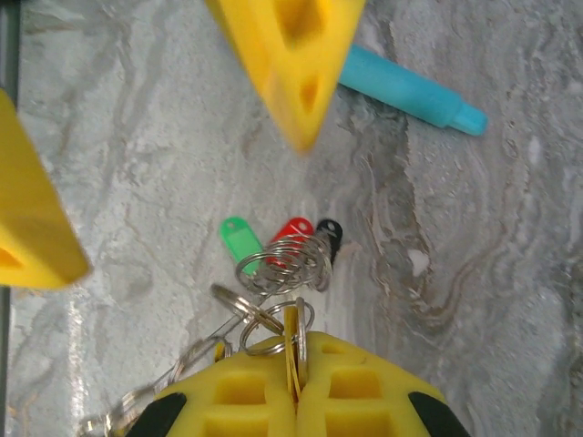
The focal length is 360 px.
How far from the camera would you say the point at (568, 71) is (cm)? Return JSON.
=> {"answer_cm": 39.1}
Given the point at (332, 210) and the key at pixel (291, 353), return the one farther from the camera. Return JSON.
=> {"answer": "point at (332, 210)"}
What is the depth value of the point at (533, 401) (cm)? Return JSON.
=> {"answer_cm": 26.8}
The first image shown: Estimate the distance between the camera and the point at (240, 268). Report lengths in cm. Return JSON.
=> {"answer_cm": 25.9}
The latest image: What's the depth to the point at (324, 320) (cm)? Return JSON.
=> {"answer_cm": 26.0}
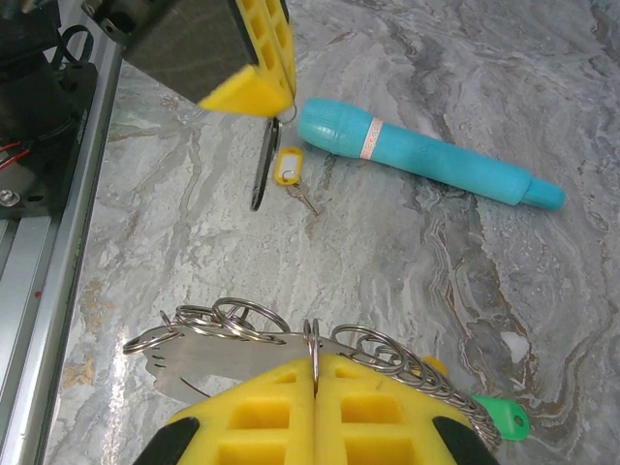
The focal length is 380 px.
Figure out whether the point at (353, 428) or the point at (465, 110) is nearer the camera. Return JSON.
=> {"answer": "point at (353, 428)"}
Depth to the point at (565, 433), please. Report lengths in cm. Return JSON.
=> {"answer_cm": 22.6}
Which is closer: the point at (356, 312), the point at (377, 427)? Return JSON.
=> {"answer": "point at (377, 427)"}
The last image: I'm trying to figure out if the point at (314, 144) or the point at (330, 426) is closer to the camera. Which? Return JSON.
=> {"answer": "point at (330, 426)"}
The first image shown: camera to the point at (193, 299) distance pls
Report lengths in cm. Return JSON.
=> {"answer_cm": 24.8}
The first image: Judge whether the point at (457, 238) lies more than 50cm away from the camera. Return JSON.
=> {"answer": false}
